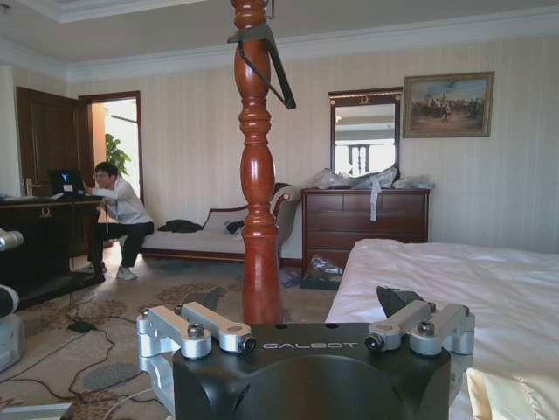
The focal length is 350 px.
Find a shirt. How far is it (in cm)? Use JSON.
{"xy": [125, 207], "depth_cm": 352.6}
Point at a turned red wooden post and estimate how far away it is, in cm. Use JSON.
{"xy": [260, 286], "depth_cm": 79.2}
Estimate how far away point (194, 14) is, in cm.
317.6
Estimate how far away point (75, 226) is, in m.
3.08
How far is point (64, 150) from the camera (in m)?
4.27
